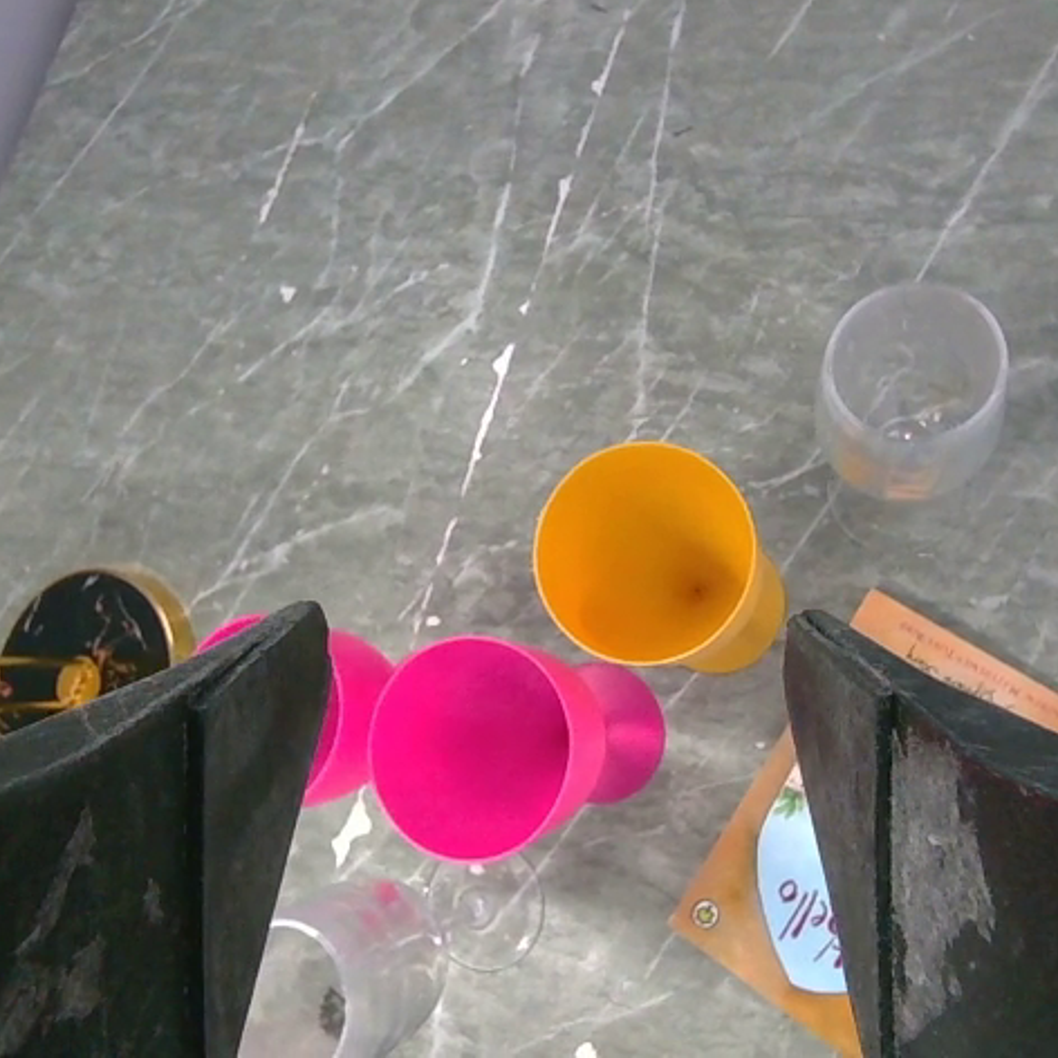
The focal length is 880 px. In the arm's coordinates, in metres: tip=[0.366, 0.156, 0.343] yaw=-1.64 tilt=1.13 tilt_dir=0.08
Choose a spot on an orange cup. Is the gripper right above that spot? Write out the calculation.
Orange cup: pixel (655, 574)
Going straight down, the gripper lands at: (785, 684)
Offset right in the picture ≈ -0.049 m
Offset up in the picture ≈ 0.049 m
Picture right, in the arm's axes = (cos(yaw), sin(yaw)) = (cos(-1.64), sin(-1.64)) = (-0.069, -0.998)
Picture up, in the arm's axes = (-sin(yaw), cos(yaw)) = (0.998, -0.069)
Move = offset right × picture right + offset up × picture up = -0.049 × (-0.069, -0.998) + 0.049 × (0.998, -0.069) = (0.052, 0.046) m
Goal = tip + move = (0.366, 0.156) + (0.052, 0.046) = (0.418, 0.202) m
Length of the move = √(0.052² + 0.046²) = 0.069 m
Lined up (within 0.02 m)? 0.069 ≥ 0.02, so no
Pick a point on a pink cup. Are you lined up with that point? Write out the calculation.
Pink cup: pixel (496, 738)
Going straight down, the gripper lands at: (785, 684)
Offset right in the picture ≈ -0.121 m
Offset up in the picture ≈ -0.026 m
Picture right, in the arm's axes = (cos(yaw), sin(yaw)) = (cos(-1.64), sin(-1.64)) = (-0.069, -0.998)
Picture up, in the arm's axes = (-sin(yaw), cos(yaw)) = (0.998, -0.069)
Move = offset right × picture right + offset up × picture up = -0.121 × (-0.069, -0.998) + (-0.026) × (0.998, -0.069) = (-0.018, 0.123) m
Goal = tip + move = (0.366, 0.156) + (-0.018, 0.123) = (0.348, 0.279) m
Length of the move = √((-0.018)² + 0.123²) = 0.124 m
Lined up (within 0.02 m)? 0.124 ≥ 0.02, so no
